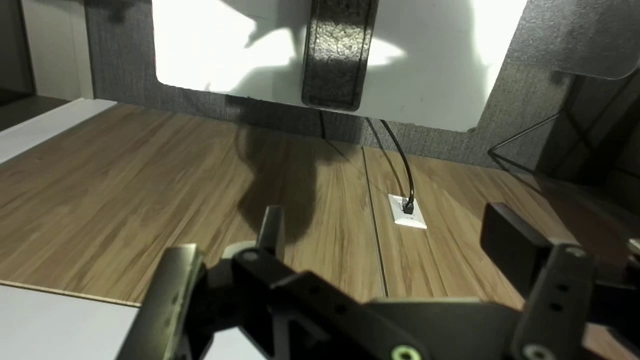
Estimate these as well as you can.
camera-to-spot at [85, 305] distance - 0.572 metres
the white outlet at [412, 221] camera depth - 0.920 metres
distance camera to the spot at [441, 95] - 0.329 metres
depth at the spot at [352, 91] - 0.303 metres
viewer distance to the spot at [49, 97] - 1.374 metres
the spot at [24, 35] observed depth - 1.295 metres
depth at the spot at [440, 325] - 0.088 metres
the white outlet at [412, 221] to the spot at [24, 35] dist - 1.461 metres
